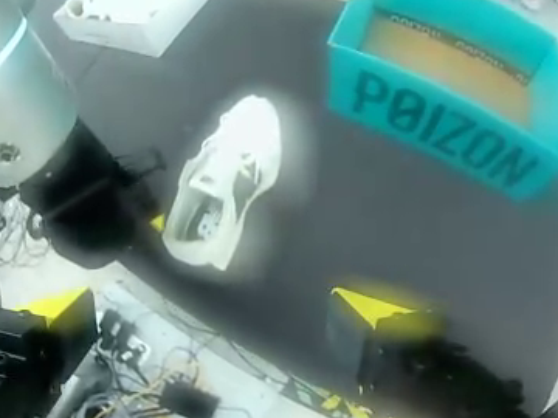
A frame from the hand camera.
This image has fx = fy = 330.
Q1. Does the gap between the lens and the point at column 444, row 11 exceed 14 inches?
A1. yes

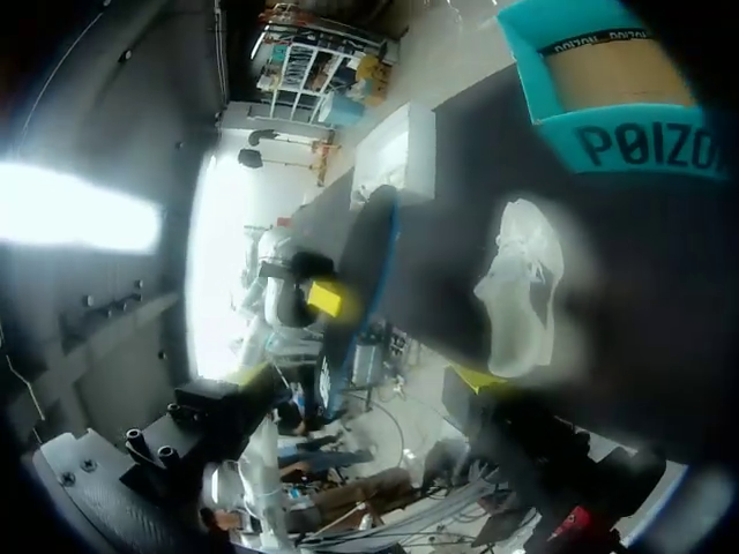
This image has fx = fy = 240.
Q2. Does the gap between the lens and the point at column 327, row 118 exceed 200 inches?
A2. no

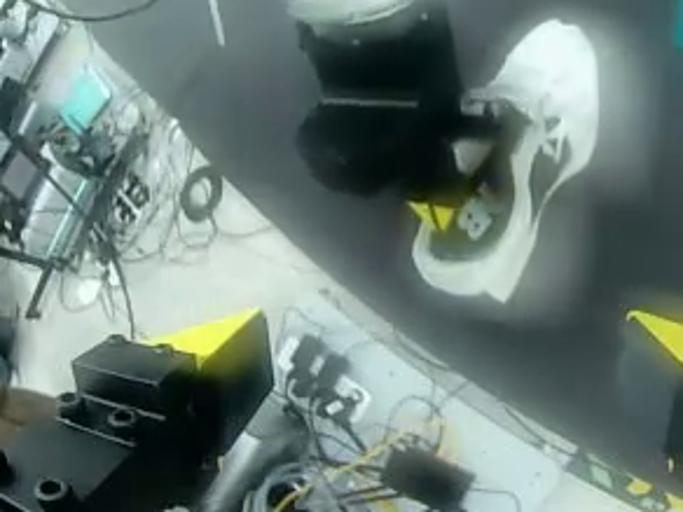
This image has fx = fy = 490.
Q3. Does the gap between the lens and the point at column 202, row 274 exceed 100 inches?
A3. no

